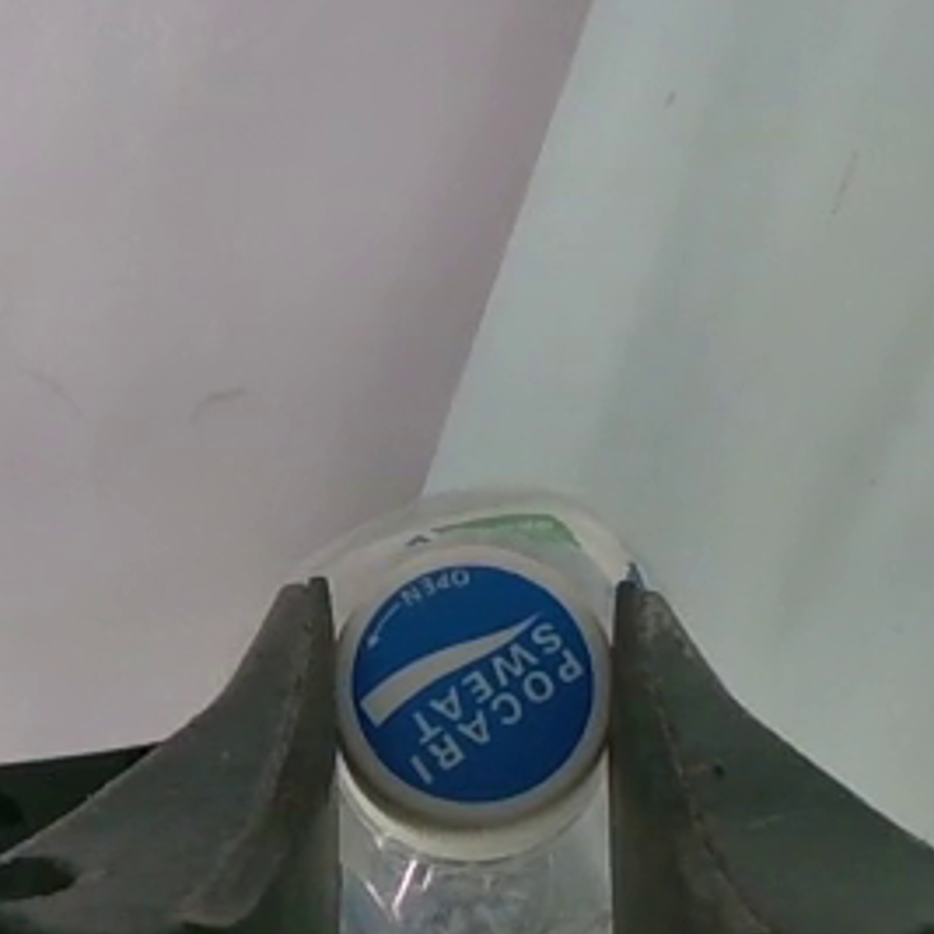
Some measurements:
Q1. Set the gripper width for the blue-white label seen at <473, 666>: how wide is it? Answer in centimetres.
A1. Roughly 2.3 centimetres.

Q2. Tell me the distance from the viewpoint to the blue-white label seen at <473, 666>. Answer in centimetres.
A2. Roughly 13.4 centimetres.

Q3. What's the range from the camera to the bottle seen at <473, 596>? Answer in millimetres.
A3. Roughly 137 millimetres.

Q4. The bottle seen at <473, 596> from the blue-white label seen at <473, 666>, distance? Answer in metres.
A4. Roughly 0.007 metres.

